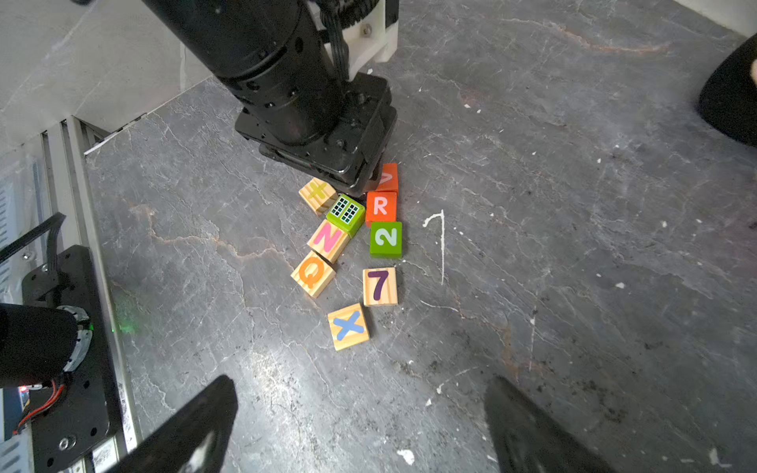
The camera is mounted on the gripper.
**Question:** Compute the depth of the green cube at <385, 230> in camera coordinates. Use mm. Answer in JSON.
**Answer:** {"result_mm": 247}

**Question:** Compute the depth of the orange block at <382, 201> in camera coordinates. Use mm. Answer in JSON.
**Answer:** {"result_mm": 258}

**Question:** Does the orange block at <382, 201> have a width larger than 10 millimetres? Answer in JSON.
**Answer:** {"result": true}

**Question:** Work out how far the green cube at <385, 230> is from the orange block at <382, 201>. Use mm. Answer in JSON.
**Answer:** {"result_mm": 29}

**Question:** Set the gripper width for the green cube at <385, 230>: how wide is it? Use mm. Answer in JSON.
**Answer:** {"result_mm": 29}

